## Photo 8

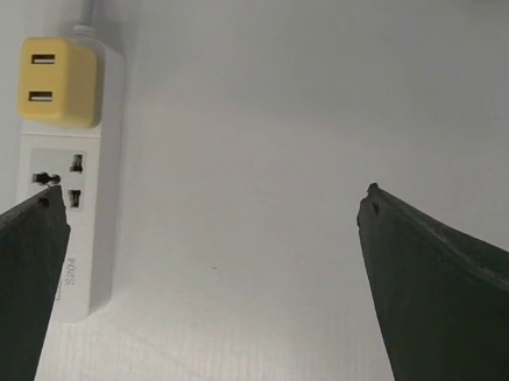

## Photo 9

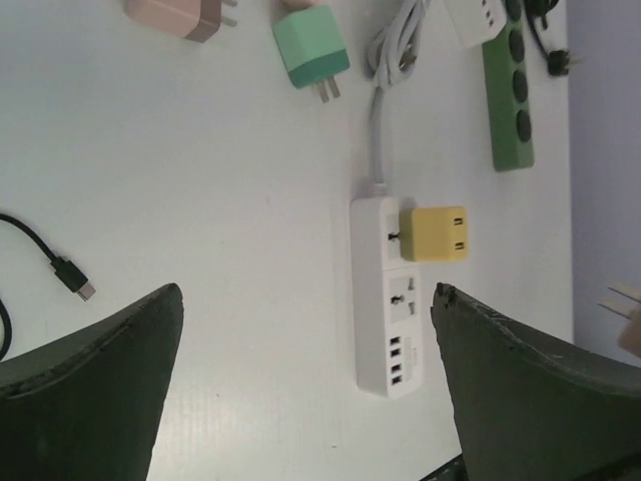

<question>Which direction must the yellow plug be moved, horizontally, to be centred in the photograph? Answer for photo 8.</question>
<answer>right</answer>
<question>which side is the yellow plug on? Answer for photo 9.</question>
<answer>right</answer>
